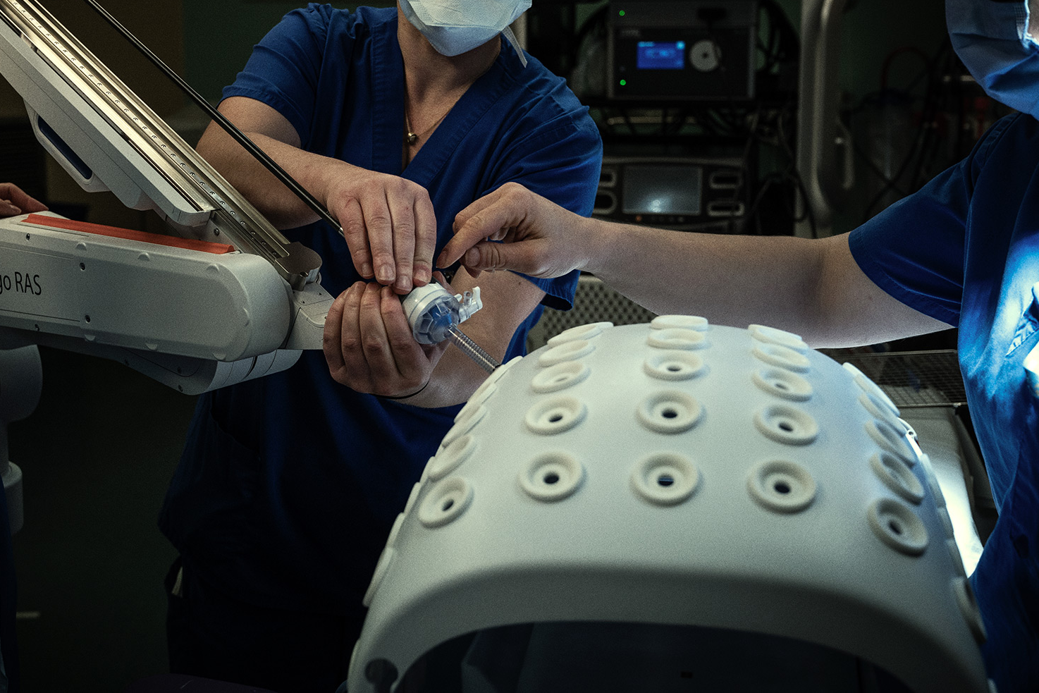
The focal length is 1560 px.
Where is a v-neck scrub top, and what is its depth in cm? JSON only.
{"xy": [318, 433], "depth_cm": 160.5}
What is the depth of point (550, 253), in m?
1.490
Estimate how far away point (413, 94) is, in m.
1.693
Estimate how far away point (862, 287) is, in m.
1.495
